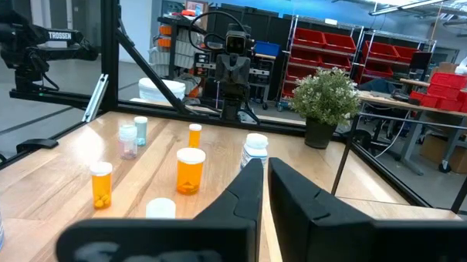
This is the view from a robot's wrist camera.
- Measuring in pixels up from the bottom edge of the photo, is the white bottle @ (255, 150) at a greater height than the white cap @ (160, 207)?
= yes
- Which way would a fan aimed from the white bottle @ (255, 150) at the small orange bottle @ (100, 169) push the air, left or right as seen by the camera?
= left
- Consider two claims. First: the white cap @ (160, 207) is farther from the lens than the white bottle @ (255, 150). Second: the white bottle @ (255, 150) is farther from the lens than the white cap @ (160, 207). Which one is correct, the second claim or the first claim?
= the second claim
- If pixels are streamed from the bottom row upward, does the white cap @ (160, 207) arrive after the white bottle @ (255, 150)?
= no
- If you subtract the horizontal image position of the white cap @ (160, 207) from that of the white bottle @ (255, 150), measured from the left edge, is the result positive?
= yes
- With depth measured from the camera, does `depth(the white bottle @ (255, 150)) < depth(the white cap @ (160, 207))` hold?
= no
